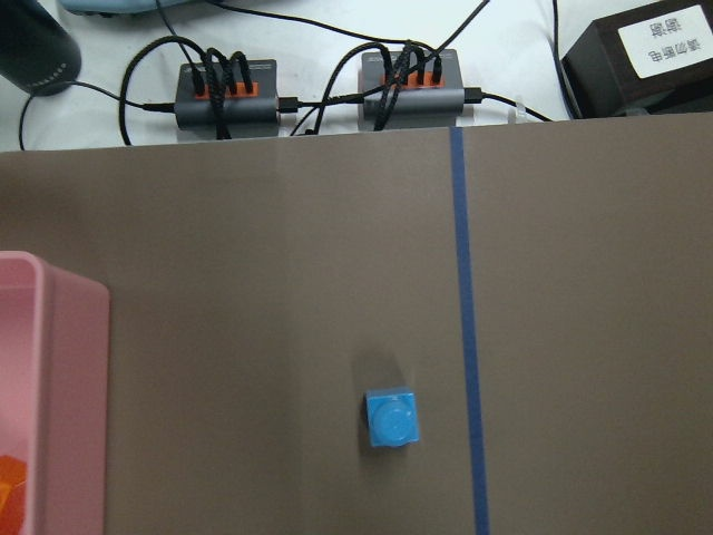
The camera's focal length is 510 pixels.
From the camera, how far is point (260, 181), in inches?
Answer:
15 in.
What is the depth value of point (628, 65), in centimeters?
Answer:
45 cm.
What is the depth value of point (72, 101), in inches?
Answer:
20 in.
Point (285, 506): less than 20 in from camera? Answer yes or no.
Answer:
Yes.
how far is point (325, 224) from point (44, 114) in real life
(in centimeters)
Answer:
33 cm.
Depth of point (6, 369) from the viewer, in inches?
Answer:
15 in.
